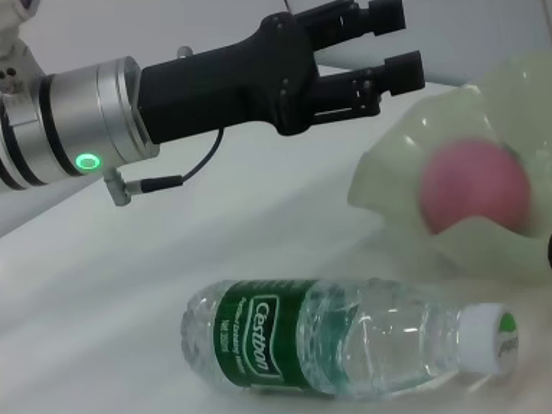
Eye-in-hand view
Pixel (x=495, y=188) has a depth from the camera of 48.4 centimeters.
From the viewpoint of this photo, pixel (x=274, y=335) is 43.4 centimeters away.
Between pixel (x=45, y=286) and pixel (x=431, y=358), the one more in the foreground is pixel (x=431, y=358).
The distance from the camera to pixel (x=23, y=232) is 83.8 centimeters.
From the lens, pixel (x=461, y=261) is about 47.2 centimeters away.
The photo places pixel (x=20, y=397) at a depth of 57.6 centimeters.
